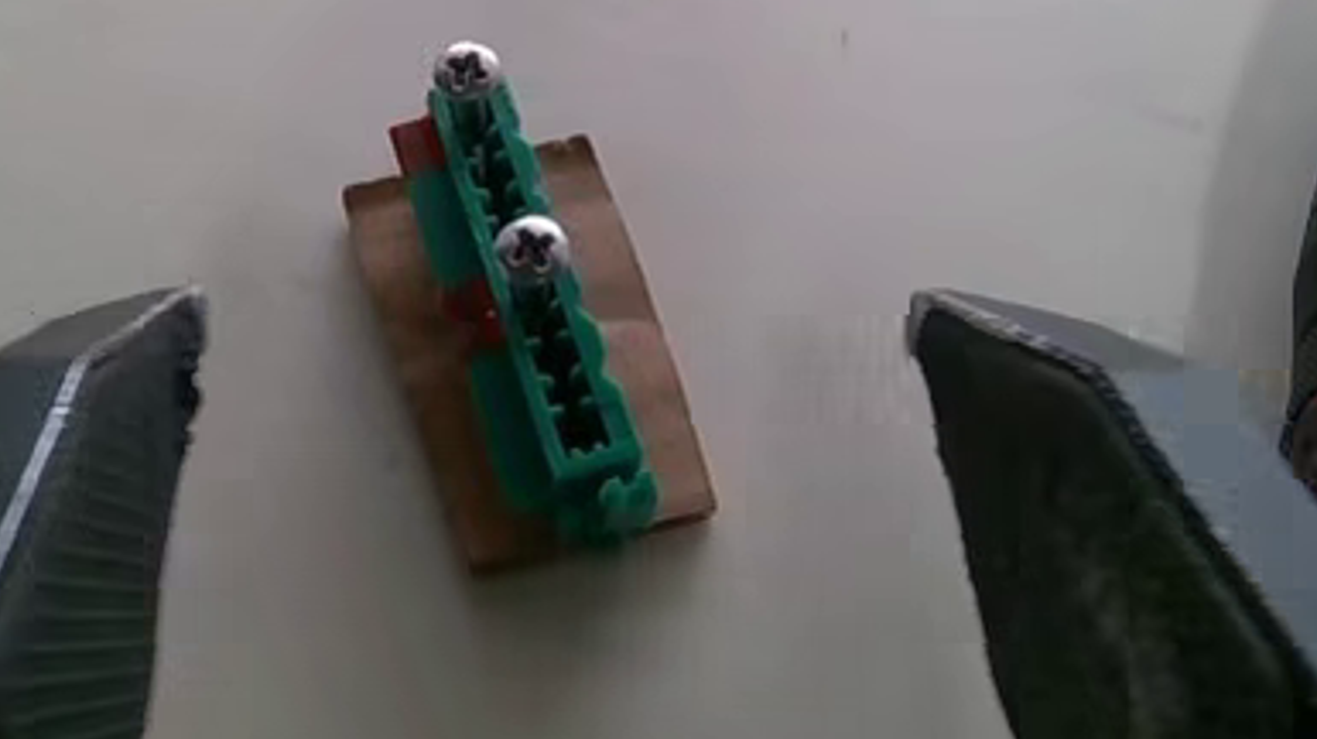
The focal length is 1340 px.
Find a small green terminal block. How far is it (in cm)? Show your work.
Location: (559, 429)
Edge pixels: (438, 62), (599, 545)
Size in the image = √((599 - 438)² + (545 - 62)²) = 509 px
Actual size ≈ 4.7 cm
Distance from the camera = focal length · actual size / size in the image = 1340 · 4.7 / 509 = 12.4 cm
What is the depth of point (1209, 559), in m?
0.063
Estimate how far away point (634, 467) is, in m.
0.113
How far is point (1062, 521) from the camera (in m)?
0.078
